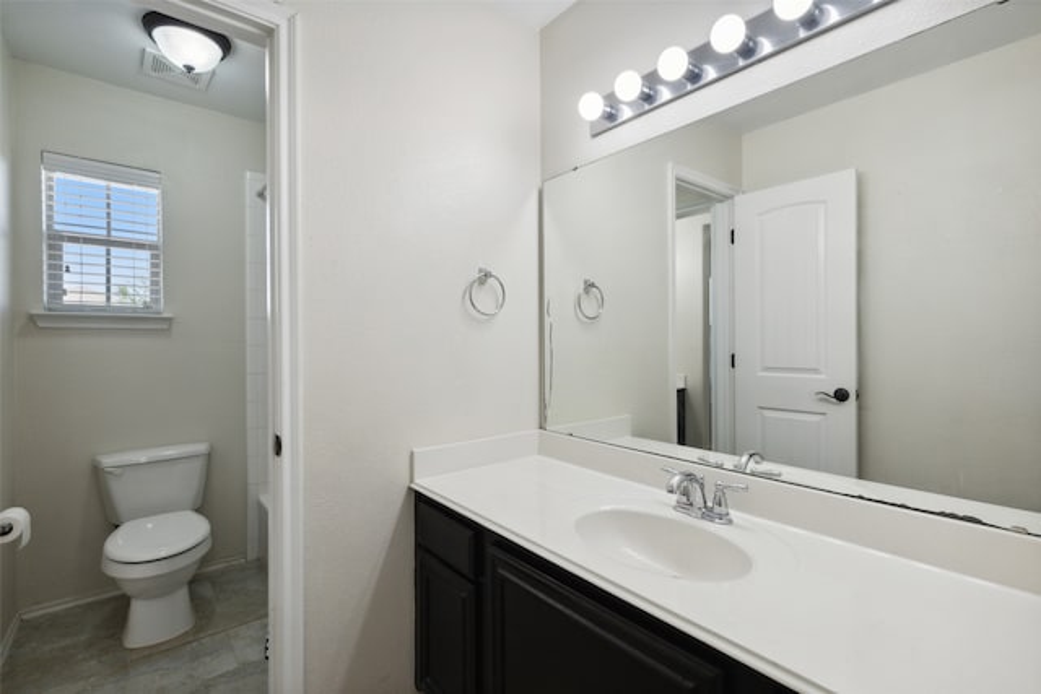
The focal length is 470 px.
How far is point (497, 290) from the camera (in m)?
1.637
